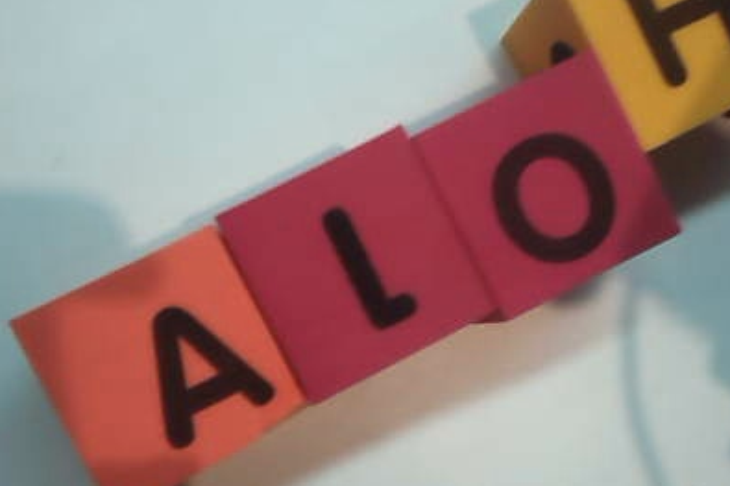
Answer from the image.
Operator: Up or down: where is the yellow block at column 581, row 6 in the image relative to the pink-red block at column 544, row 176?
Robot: up
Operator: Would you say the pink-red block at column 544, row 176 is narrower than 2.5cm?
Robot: no
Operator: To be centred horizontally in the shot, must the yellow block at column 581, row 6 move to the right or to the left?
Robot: left
